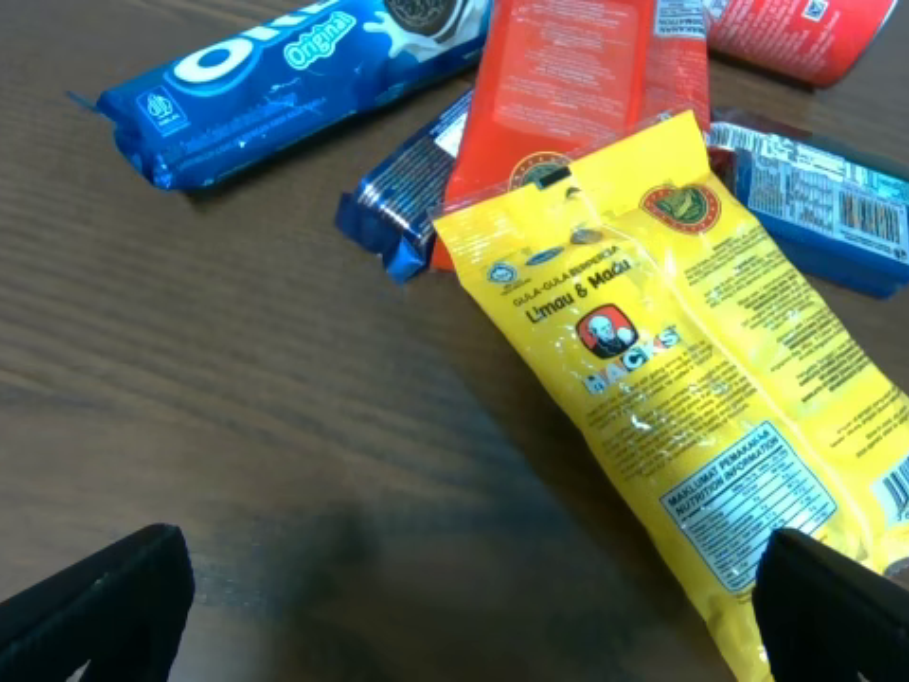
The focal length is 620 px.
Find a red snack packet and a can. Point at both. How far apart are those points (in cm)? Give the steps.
Red snack packet: pixel (591, 63), depth: about 23.0 cm
Can: pixel (802, 38), depth: about 27.6 cm
Offset across the image: about 11.0 cm
Depth offset = 27.6 - 23.0 = 4.6 cm
Straight-line distance = sqrt(offset across the image^2 + depth offset^2) = sqrt(11.0^2 + 4.6^2) = 11.9 cm
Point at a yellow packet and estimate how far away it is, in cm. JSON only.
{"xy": [756, 434], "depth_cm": 17.7}
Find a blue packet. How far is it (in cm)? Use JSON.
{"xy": [343, 55], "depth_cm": 22.5}
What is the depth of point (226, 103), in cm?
20.6
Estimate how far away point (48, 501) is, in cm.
17.0
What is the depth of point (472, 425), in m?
0.20
